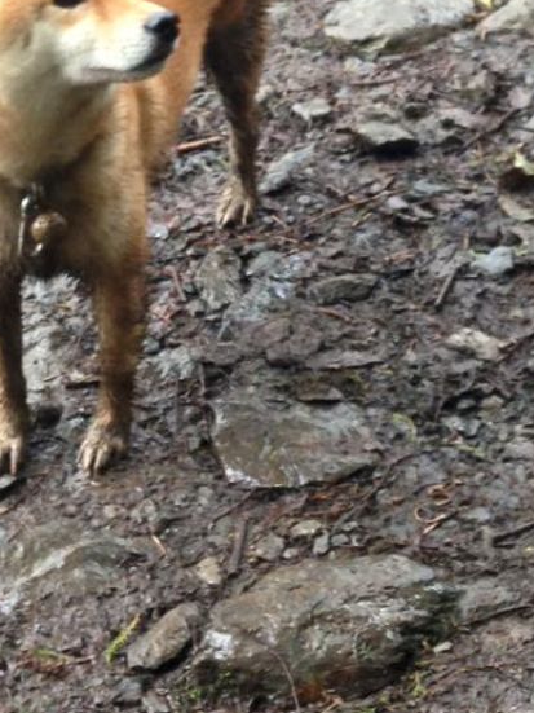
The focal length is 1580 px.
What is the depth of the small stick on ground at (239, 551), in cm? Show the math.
Edges: (244, 521), (230, 575)
Real size ≈ 13.0 cm
Apparent size = √((244 - 230)² + (575 - 521)²) = 56 px
Depth = focal length · real size / apparent size = 1580 · 13.0 / 56 = 366.8 cm
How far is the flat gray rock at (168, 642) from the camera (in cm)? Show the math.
Edges: (128, 669), (197, 606)
Real size ≈ 20.2 cm
Apparent size = √((197 - 128)² + (669 - 606)²) = 93 px
Depth = focal length · real size / apparent size = 1580 · 20.2 / 93 = 343.2 cm
